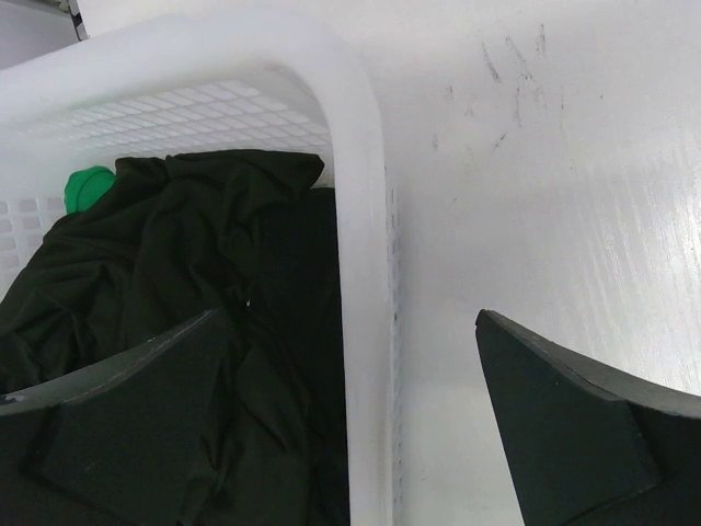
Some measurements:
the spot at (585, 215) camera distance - 17.2cm.
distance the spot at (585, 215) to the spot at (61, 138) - 25.8cm.
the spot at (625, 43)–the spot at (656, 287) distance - 9.1cm.
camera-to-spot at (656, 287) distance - 16.4cm.
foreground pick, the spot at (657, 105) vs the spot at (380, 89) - The spot at (657, 105).
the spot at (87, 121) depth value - 18.9cm.
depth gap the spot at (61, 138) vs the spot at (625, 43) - 7.2cm.
